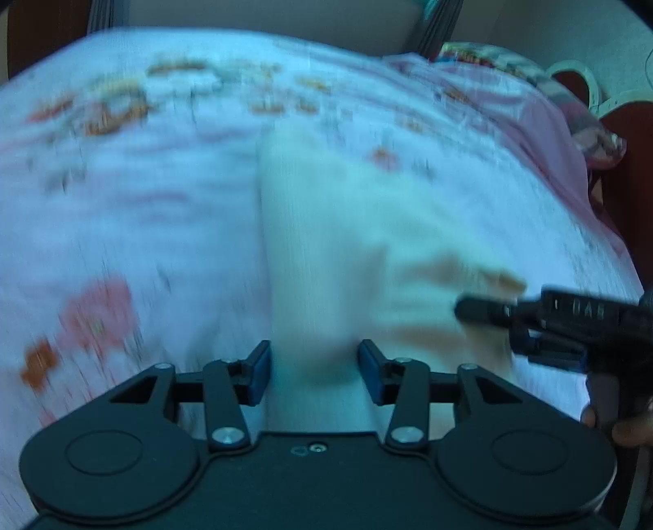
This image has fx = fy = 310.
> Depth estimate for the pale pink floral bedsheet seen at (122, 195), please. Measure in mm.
The camera is 211mm from the pale pink floral bedsheet seen at (122, 195).
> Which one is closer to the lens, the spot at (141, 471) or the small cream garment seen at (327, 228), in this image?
Closer: the spot at (141, 471)
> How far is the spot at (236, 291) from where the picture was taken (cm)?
Around 18.3cm.
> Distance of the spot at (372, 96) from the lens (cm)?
Estimated at 53.4cm.
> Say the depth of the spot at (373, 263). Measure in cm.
Depth: 20.0cm.
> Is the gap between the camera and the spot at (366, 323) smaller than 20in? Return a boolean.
True
